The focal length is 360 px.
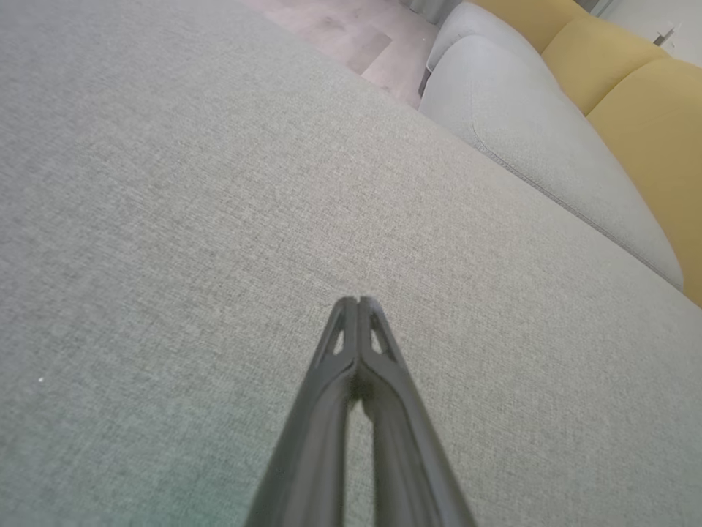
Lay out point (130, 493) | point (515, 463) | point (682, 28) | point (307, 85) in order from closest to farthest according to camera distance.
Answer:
point (130, 493)
point (515, 463)
point (307, 85)
point (682, 28)

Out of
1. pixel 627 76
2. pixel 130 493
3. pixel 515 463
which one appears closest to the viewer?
pixel 130 493

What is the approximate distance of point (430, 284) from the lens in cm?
20.4

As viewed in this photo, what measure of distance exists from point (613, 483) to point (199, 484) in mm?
206

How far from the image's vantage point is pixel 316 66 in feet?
1.107

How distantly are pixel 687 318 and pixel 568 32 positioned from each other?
242.0 cm

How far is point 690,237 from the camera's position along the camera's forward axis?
75.2cm

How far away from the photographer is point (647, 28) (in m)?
1.938

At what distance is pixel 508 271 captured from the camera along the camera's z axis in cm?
24.6

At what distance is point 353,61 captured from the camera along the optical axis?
1526mm

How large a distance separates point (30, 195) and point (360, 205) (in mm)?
155

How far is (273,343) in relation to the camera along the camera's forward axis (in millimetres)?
146

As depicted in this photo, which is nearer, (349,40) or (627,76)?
(627,76)

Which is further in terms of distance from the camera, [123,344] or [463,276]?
[463,276]

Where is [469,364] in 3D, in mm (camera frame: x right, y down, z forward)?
(61, 52, 182)

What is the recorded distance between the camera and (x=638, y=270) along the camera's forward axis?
38.5 cm

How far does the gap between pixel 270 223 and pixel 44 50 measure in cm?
16.1

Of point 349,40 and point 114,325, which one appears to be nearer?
point 114,325

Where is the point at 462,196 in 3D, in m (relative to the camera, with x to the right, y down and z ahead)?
(0.089, -0.053, 0.286)

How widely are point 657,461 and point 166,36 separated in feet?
1.393

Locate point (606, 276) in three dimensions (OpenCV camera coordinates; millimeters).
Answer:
(236, 12, 322)

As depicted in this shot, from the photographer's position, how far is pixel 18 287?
0.119 meters

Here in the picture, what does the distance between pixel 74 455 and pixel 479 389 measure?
0.165 m
